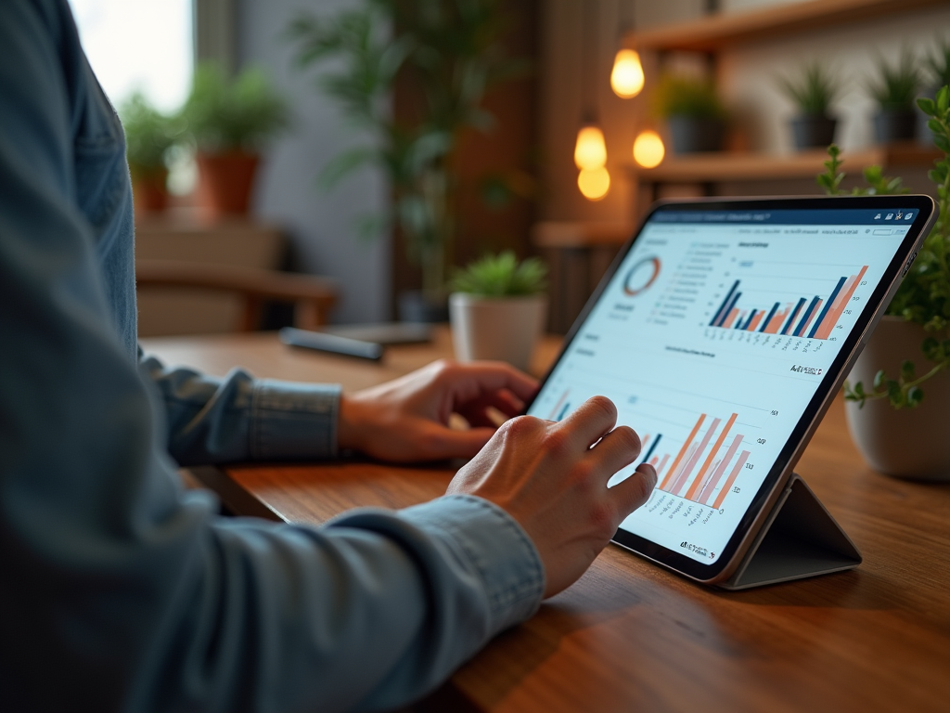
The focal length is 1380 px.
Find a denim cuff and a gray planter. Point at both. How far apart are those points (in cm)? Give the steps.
Denim cuff: pixel (293, 421), depth ≈ 107.1 cm
Gray planter: pixel (696, 134), depth ≈ 270.7 cm
Gap across the image ≈ 75.2 cm
Depth gap = 270.7 - 107.1 = 163.6 cm
Straight-line distance = √(gap across the image² + depth gap²) = √(75.2² + 163.6²) = 180.1 cm
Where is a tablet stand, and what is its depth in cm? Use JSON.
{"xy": [795, 543], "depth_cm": 86.5}
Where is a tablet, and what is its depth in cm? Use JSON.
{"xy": [728, 353], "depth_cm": 89.4}
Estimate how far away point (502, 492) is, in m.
0.798
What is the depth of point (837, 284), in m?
0.858
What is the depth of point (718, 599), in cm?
80.4
